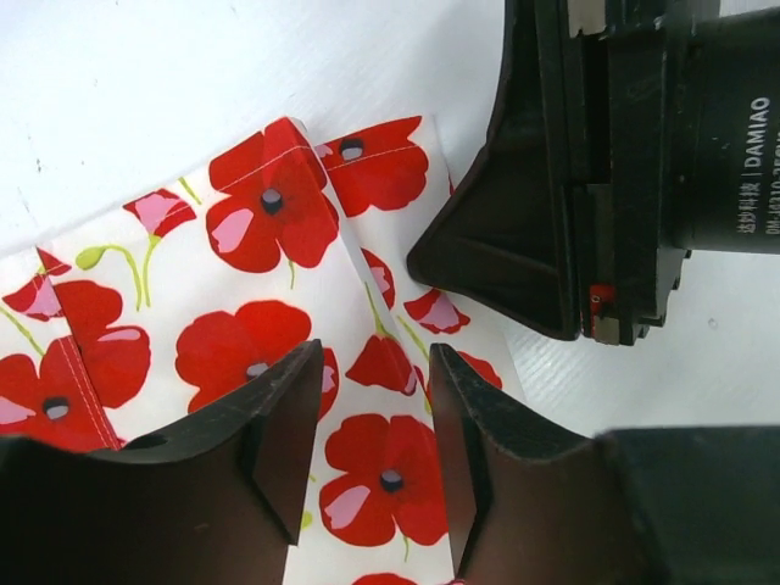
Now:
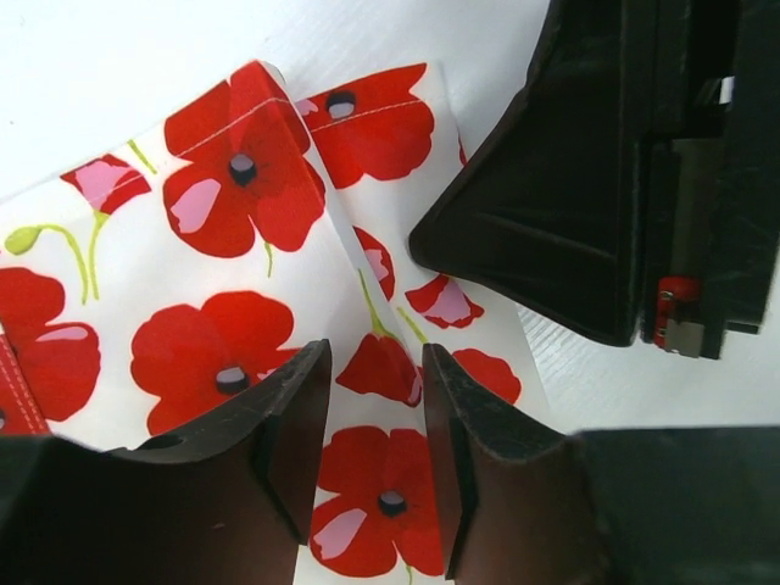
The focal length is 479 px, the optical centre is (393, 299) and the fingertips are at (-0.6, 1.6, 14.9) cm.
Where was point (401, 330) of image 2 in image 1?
[399, 333]
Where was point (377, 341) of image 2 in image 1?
[380, 341]
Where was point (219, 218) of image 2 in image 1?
[252, 241]
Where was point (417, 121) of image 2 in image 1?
[414, 162]
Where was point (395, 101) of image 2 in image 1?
[396, 146]
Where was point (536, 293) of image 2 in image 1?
[506, 301]
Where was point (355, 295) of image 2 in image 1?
[362, 304]
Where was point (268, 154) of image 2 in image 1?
[293, 189]
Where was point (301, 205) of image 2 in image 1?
[319, 230]
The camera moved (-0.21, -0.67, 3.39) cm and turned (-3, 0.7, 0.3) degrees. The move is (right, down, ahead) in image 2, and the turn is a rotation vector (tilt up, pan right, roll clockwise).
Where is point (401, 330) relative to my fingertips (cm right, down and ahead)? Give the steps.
Match in image 1: (399, 333)
Lens distortion: small
Without the rotation = (399, 333) rotated by (3, -0.7, -0.3) degrees = (393, 308)
Shift in y = 308 - 330 = -22 px
Pixels from centre = 308 - 299 = 9 px
Depth = (focal length × move down - pixels from centre × move ahead) / shift = (479 × (-0.67) - 9 × 3.39) / (-22) = (-320.93 - 30.51) / (-22) = -351.44 / (-22) = 16.0 cm
Right of the camera = (x - centre x) × depth / focal length = (401 - 393) × 16.0 / 479 = 0.3 cm
Down from the camera = (y - centre y) × depth / focal length = (330 - 299) × 16.0 / 479 = 1.0 cm
Offset = (right, down, depth) - fingertips = (0.3, 1.0, 16.0) - (-0.6, 1.6, 14.9) = (0.9, -0.6, 1.1) cm
Is that point where the fingertips would close? maybe
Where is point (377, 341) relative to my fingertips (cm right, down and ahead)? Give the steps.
Match in image 1: (380, 341)
Lens distortion: small
Without the rotation = (380, 341) rotated by (3, -0.7, -0.3) degrees = (374, 316)
Shift in y = 316 - 341 = -25 px
Pixels from centre = 316 - 299 = 17 px
Depth = (focal length × move down - pixels from centre × move ahead) / shift = (479 × (-0.67) - 17 × 3.39) / (-25) = (-320.93 - 57.63) / (-25) = -378.56 / (-25) = 15.1 cm
Right of the camera = (x - centre x) × depth / focal length = (377 - 393) × 15.1 / 479 = -0.5 cm
Down from the camera = (y - centre y) × depth / focal length = (341 - 299) × 15.1 / 479 = 1.3 cm
Offset = (right, down, depth) - fingertips = (-0.5, 1.3, 15.1) - (-0.6, 1.6, 14.9) = (0.1, -0.3, 0.2) cm
Is that point where the fingertips would close? yes
